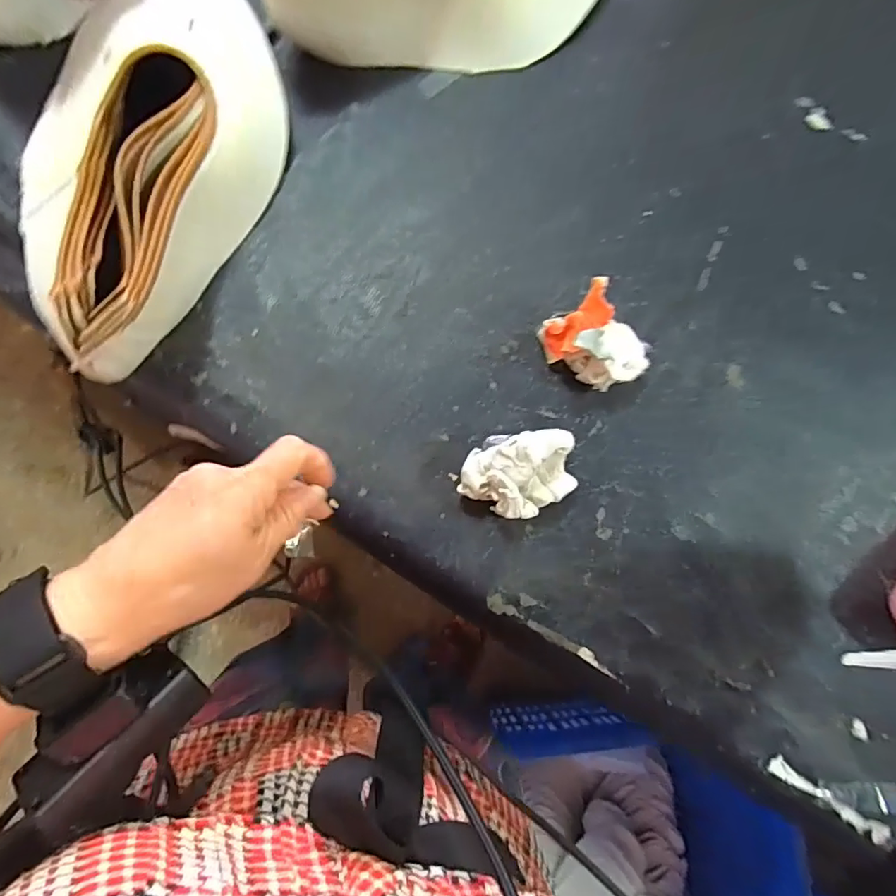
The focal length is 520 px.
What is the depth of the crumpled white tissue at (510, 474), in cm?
31.2
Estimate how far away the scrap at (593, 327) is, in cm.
31.9
